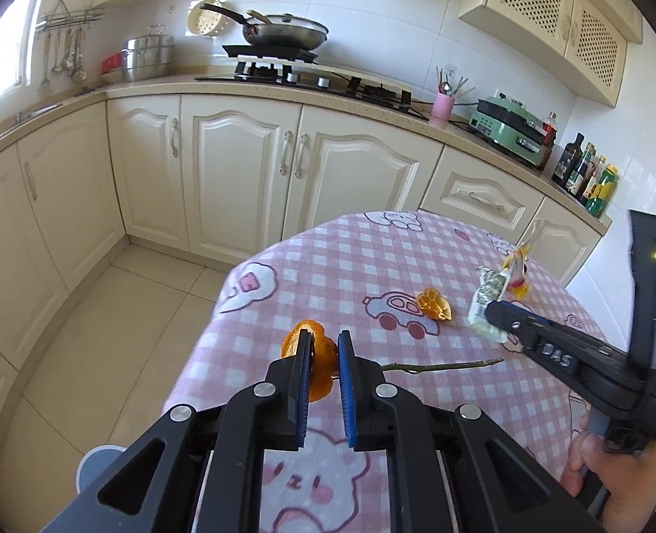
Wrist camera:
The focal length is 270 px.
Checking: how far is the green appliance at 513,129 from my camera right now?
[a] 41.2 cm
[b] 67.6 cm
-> [b] 67.6 cm
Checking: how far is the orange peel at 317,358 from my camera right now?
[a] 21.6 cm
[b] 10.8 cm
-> [b] 10.8 cm
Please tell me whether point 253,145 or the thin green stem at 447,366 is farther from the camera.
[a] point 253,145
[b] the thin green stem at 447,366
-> [a] point 253,145
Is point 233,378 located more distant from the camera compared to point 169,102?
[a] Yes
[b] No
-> [b] No
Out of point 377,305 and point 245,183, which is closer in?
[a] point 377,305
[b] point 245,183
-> [a] point 377,305
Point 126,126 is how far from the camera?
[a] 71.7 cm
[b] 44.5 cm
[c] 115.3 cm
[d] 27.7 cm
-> [a] 71.7 cm
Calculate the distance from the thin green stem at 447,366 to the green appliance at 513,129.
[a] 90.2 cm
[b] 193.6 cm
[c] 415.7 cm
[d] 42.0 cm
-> [a] 90.2 cm
